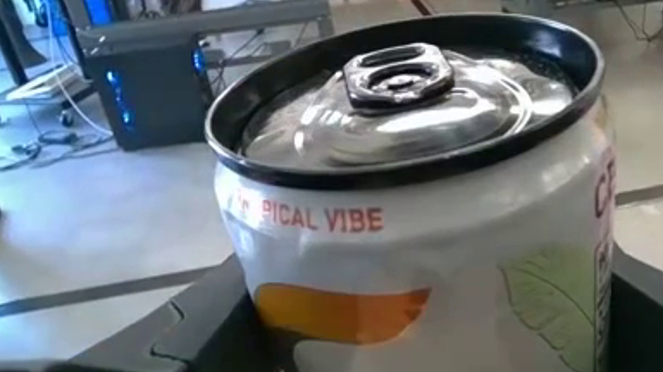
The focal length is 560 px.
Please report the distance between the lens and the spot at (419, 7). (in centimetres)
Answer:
437.7 centimetres
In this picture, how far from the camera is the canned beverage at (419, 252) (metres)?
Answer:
0.064 metres
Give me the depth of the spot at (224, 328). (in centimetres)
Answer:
7.2 centimetres
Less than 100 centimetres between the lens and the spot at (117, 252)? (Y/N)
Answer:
N
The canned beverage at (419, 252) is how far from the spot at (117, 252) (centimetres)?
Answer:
222.7 centimetres
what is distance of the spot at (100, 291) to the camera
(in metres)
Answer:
1.958 metres
